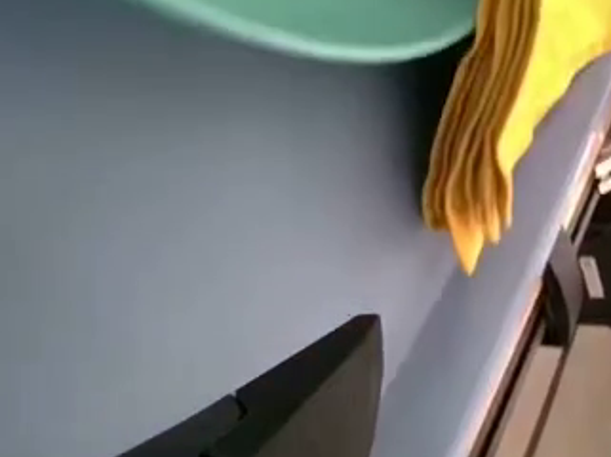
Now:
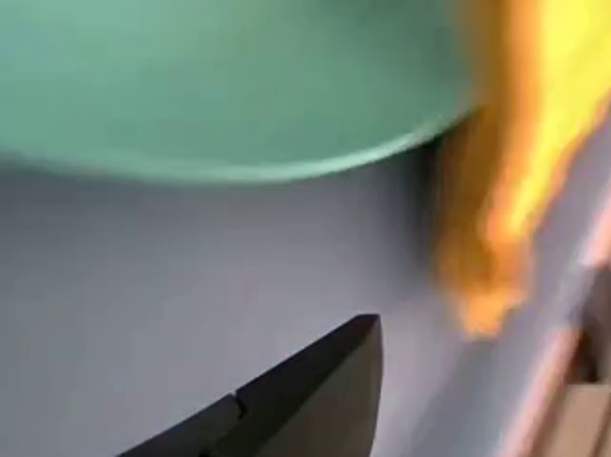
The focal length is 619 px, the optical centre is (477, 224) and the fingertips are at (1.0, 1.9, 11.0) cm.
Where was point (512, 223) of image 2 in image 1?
[500, 154]
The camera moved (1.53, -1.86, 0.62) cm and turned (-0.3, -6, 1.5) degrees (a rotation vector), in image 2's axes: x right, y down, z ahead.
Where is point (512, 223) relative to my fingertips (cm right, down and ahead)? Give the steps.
Same point in image 1: (500, 154)
Lens distortion: small
Without the rotation = (500, 154) rotated by (0.3, 6, -1.5) degrees = (564, 149)
Disparity in y = 149 − 223 = -74 px
Pixels from centre = 149 − 224 = -75 px
Depth = (focal length × move down − pixels from centre × move ahead) / disparity = (619 × (-1.86) − (-75) × 0.62) / (-74) = (-1151.34 − (-46.5)) / (-74) = -1104.84 / (-74) = 14.9 cm
Right of the camera = (x − centre x) × depth / focal length = (512 − 477) × 14.9 / 619 = 0.8 cm
Down from the camera = (y − centre y) × depth / focal length = (223 − 224) × 14.9 / 619 = 0.0 cm
From the fingertips = (right, down, depth) − fingertips = (0.8, 0.0, 14.9) − (1.0, 1.9, 11.0) = (-0.2, -1.9, 3.9) cm
If I closed now, would that point be between the fingertips? no
